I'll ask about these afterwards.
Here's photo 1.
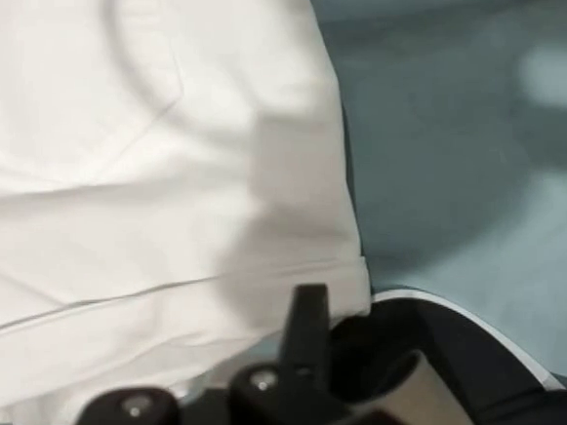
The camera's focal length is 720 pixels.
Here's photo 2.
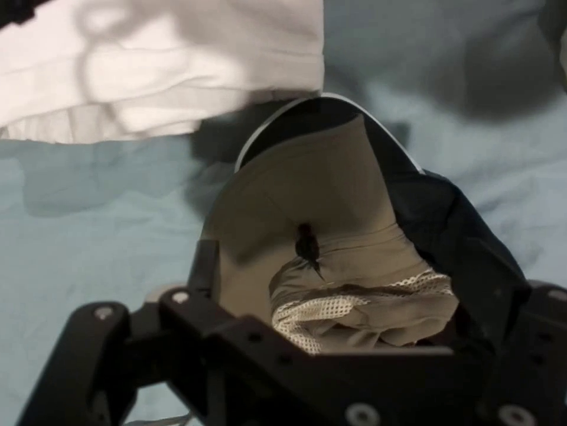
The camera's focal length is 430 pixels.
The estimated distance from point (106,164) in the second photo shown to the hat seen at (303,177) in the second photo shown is 19 cm.
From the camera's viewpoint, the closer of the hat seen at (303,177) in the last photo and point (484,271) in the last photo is point (484,271) in the last photo.
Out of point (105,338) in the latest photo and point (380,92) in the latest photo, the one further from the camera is point (380,92) in the latest photo.
